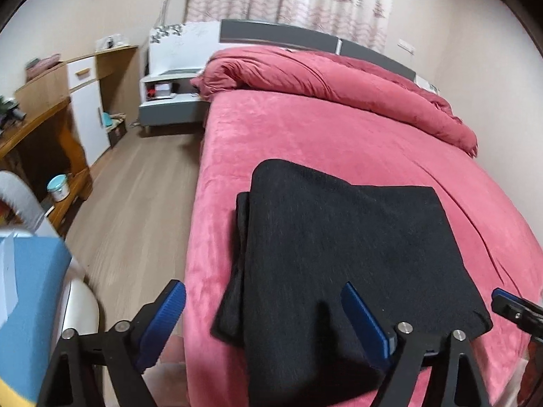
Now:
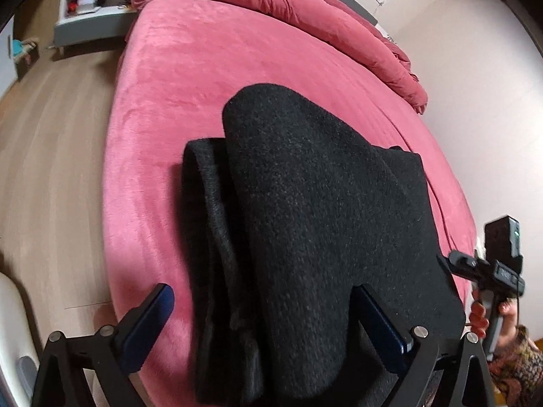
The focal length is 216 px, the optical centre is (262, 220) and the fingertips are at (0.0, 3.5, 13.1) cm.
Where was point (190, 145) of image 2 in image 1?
[238, 197]
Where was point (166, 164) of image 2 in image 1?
[228, 209]
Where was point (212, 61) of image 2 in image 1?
[262, 147]
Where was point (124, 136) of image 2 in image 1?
[205, 194]
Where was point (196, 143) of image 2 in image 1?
[240, 195]
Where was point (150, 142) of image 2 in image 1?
[220, 197]
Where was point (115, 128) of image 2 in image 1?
[200, 190]
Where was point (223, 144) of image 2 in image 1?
[248, 196]
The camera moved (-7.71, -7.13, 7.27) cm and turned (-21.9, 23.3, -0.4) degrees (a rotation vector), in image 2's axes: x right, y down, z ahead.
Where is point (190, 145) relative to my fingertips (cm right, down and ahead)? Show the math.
In image 1: (238, 197)
Lens distortion: too large to triangulate
Depth ≈ 11.1 cm
Right of the camera ≈ -4.0 cm
Down from the camera ≈ -4.2 cm
From the fingertips = (right, down, depth) − fingertips = (-4.0, -4.2, 11.1) − (0.0, 3.5, 13.1) = (-4.0, -7.7, -2.0) cm
If I closed now, would that point be between the fingertips? no
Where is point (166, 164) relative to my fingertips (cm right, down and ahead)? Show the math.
In image 1: (228, 209)
Lens distortion: too large to triangulate
Depth ≈ 14.0 cm
Right of the camera ≈ -6.9 cm
Down from the camera ≈ -4.0 cm
From the fingertips = (right, down, depth) − fingertips = (-6.9, -4.0, 14.0) − (0.0, 3.5, 13.1) = (-6.9, -7.5, 0.9) cm
If I closed now, would that point be between the fingertips? no
